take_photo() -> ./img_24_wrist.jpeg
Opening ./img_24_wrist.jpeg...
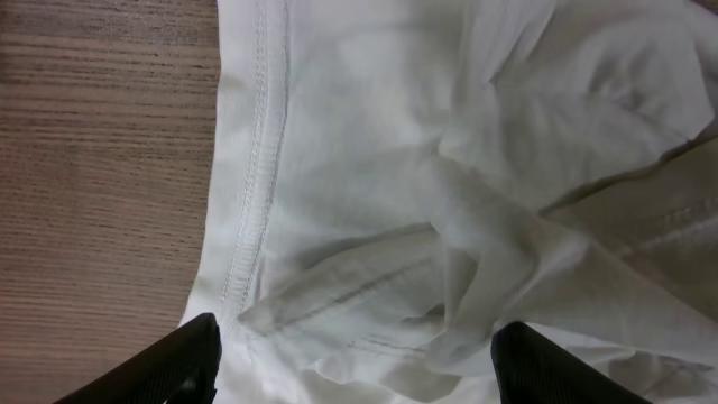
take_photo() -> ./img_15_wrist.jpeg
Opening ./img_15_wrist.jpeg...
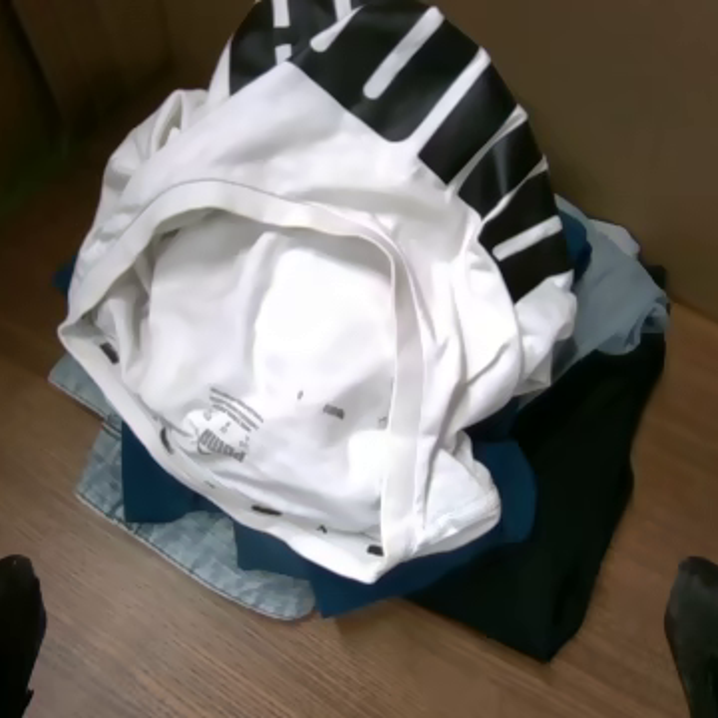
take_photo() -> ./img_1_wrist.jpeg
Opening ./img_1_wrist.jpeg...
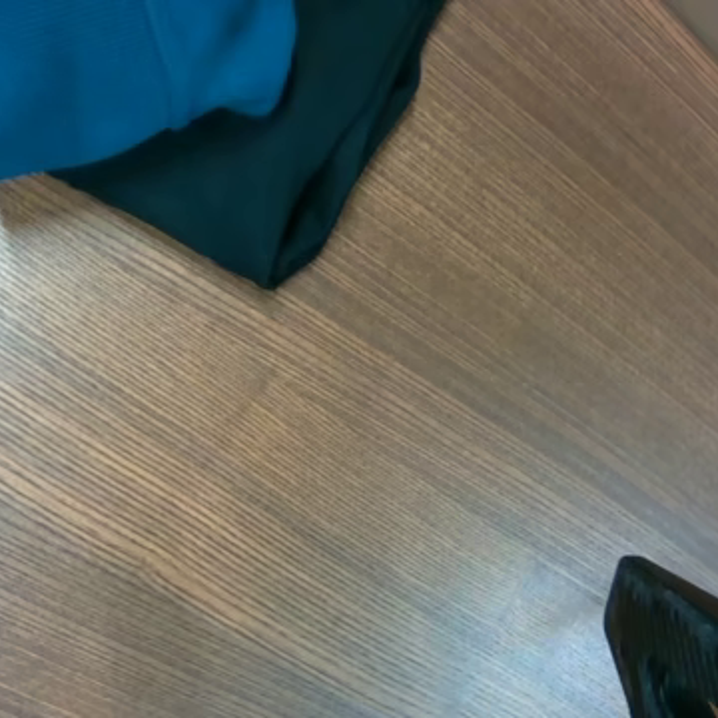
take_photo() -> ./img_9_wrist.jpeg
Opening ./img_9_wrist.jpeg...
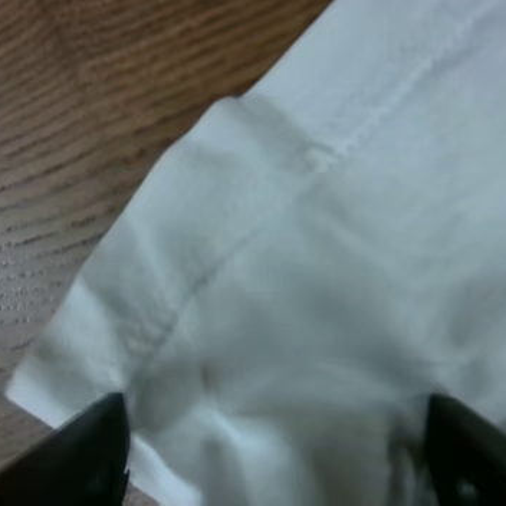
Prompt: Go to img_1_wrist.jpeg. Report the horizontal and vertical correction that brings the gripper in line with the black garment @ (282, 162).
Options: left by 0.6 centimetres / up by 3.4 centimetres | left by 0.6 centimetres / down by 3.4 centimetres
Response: left by 0.6 centimetres / up by 3.4 centimetres

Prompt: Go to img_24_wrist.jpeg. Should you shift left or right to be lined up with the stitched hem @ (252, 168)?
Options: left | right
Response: left

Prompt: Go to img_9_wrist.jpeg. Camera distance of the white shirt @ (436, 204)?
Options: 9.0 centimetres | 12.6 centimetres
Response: 9.0 centimetres

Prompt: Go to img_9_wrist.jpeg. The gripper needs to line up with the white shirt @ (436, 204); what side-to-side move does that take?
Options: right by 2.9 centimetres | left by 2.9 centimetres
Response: right by 2.9 centimetres

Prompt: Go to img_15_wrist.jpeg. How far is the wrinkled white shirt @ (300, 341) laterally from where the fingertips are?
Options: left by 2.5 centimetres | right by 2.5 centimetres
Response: left by 2.5 centimetres

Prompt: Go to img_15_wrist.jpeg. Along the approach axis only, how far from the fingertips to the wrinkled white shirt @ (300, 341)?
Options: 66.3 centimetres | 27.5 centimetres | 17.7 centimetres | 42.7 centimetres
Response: 17.7 centimetres

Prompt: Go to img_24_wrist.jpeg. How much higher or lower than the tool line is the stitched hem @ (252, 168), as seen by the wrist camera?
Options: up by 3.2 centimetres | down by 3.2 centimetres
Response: up by 3.2 centimetres

